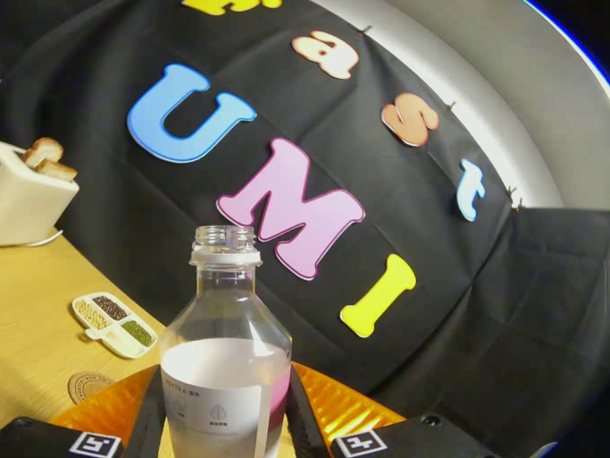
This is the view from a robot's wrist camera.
(1) I need the actual distance from the cream toaster @ (x=12, y=197) to the small white dish @ (x=114, y=324), not the on-screen one.
A) 163.1 centimetres
B) 94.1 centimetres
C) 54.3 centimetres
D) 31.4 centimetres
Solution: D
(2) Less than 44 centimetres from the camera: is that where the coaster @ (x=89, y=385) is?
A) Yes
B) No
Solution: A
(3) From where this photo was taken, how far away is the cream toaster @ (x=12, y=197)?
A) 28.5 centimetres
B) 43.8 centimetres
Solution: A
